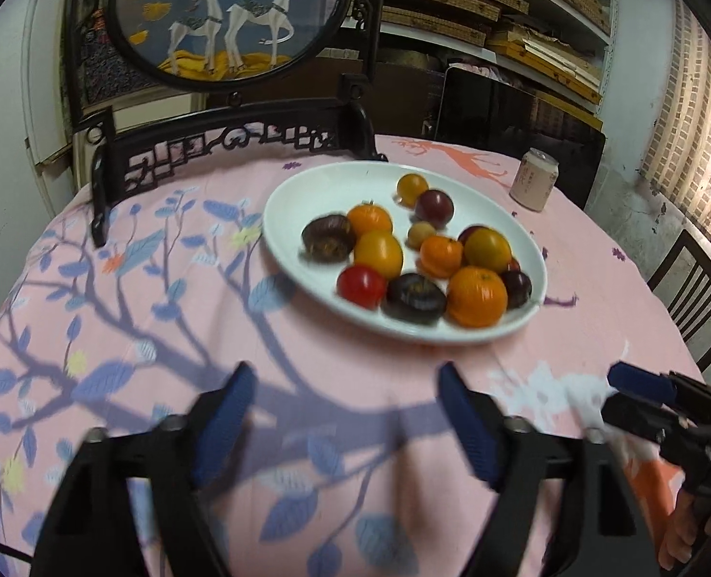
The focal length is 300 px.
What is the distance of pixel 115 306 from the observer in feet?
0.582

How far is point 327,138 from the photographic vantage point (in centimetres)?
40.0

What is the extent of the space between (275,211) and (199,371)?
14.0 cm

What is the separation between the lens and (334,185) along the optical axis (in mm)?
306

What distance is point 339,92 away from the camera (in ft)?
1.168

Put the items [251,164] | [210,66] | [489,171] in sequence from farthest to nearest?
[489,171] > [251,164] > [210,66]

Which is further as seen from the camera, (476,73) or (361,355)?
(476,73)

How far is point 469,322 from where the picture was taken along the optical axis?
0.614 ft

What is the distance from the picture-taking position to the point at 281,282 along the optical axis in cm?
21.5

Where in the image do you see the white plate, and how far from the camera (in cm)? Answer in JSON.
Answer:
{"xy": [315, 188], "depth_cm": 29.0}

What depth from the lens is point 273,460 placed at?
12.9cm

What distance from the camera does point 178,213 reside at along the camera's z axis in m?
0.263

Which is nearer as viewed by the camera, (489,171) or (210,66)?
(210,66)

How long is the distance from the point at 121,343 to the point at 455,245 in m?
0.262

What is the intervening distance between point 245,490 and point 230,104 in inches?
14.89

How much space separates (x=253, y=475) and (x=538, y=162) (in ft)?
1.625

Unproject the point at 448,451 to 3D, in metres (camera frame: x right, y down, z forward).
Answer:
(0.054, 0.093, 0.145)

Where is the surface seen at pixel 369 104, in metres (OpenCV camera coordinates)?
(0.057, -0.680, 0.944)
